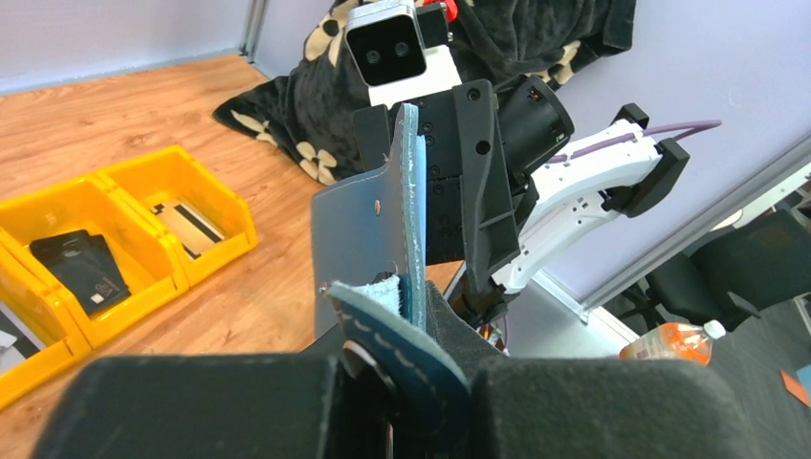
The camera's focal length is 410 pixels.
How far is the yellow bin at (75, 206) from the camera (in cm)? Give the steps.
True span ≈ 18.4 cm
Edge pixels: (39, 191), (149, 312)
Apparent span = √((149 − 39)² + (312 − 191)²) = 164 px
Distance from the camera = focal length × true span / apparent span = 410 × 18.4 / 164 = 46.0 cm
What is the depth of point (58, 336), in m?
0.423
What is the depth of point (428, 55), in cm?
24.7
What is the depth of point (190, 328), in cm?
52.1
